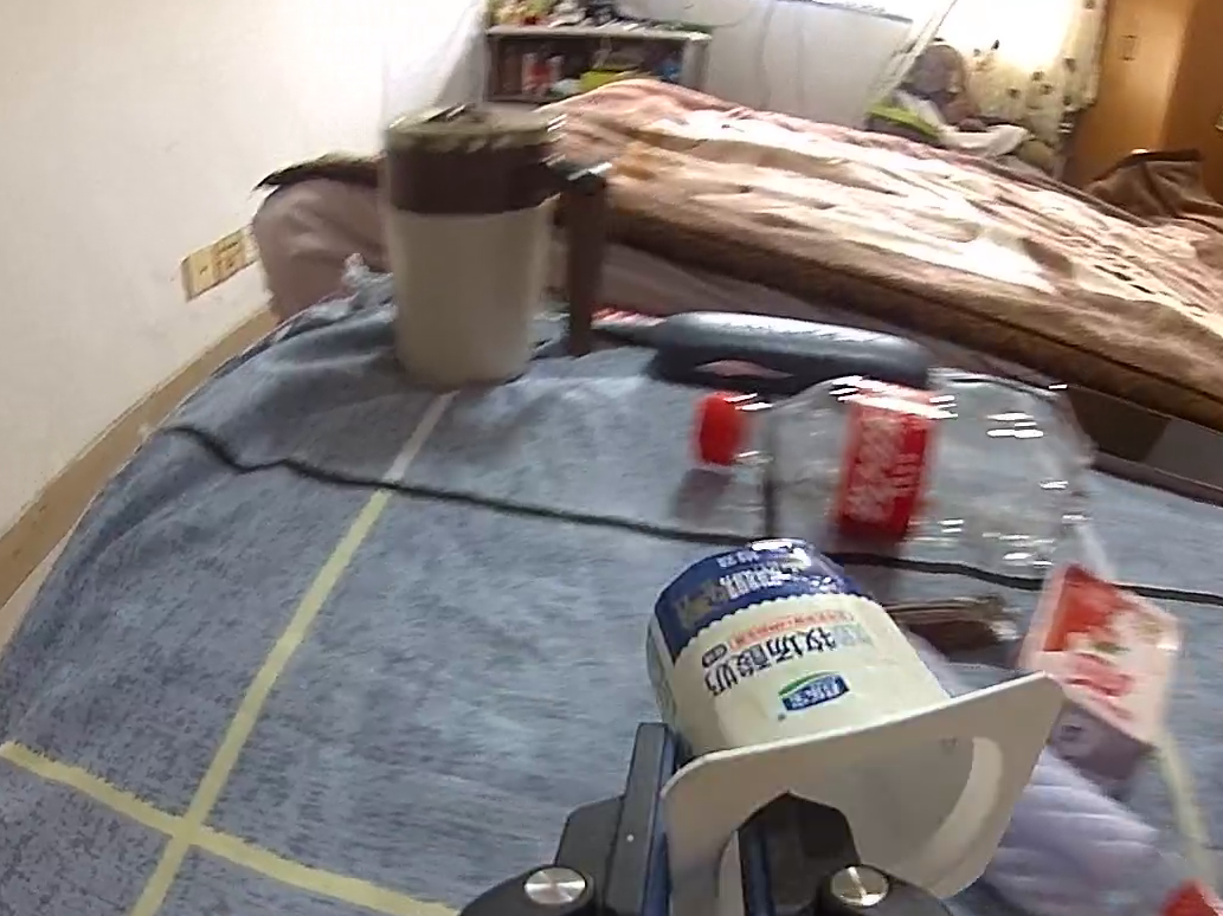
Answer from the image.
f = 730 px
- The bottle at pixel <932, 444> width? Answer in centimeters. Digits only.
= 6.1
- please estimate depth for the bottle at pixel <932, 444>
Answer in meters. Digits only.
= 0.255
